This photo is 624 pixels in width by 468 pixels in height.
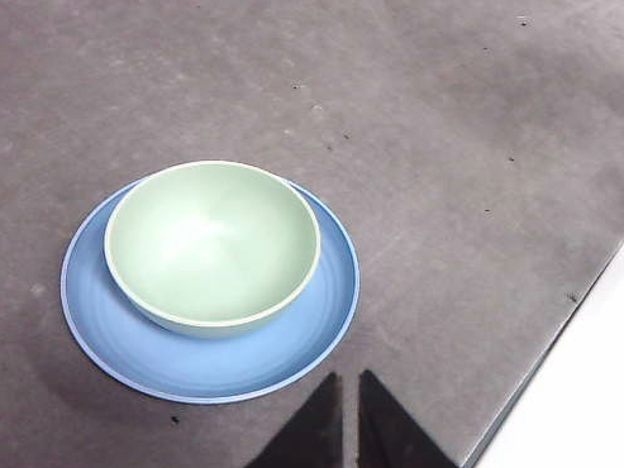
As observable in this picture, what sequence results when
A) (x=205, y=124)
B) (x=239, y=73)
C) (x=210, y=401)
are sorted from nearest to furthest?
(x=210, y=401)
(x=205, y=124)
(x=239, y=73)

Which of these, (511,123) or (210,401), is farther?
(511,123)

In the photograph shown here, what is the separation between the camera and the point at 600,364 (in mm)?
422

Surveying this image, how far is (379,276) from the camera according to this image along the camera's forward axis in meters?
0.45

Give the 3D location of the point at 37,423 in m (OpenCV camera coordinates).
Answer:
(-0.163, 0.113, 0.353)

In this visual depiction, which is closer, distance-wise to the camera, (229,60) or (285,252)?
(285,252)

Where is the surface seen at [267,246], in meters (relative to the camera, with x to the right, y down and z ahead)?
(-0.034, 0.009, 0.441)

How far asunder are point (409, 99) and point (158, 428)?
0.40 metres

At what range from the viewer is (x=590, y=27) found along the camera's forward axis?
740mm

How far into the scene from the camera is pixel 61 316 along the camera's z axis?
1.308 feet

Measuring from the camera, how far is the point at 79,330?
1.205ft

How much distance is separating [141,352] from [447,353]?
0.21m

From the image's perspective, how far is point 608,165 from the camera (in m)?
0.57

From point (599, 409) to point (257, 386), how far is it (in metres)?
0.24

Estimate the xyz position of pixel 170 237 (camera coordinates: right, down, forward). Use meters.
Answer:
(-0.105, 0.003, 0.438)

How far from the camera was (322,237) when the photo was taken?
1.493ft

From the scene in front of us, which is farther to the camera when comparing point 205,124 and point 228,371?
point 205,124

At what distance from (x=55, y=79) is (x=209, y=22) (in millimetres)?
173

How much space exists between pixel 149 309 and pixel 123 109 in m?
0.24

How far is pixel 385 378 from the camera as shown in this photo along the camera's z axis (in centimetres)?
39.8

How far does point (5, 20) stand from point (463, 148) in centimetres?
46.0

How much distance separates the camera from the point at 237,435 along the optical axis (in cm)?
36.2

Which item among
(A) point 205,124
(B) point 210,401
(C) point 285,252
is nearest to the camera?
(B) point 210,401
